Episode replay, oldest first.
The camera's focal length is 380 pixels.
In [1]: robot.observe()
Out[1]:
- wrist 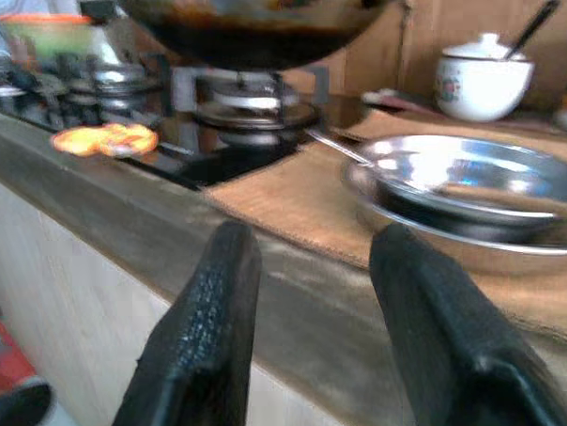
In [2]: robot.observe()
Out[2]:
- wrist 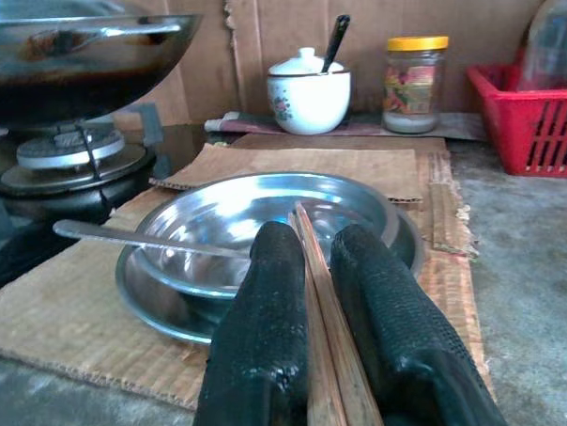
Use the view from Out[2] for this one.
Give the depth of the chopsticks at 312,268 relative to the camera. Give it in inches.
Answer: 3.9in
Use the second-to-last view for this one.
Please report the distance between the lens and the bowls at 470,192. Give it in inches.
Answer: 9.6in
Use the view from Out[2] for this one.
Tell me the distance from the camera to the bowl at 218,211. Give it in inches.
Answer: 9.9in
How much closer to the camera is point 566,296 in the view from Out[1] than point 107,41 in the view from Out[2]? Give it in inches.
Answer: 4.9in
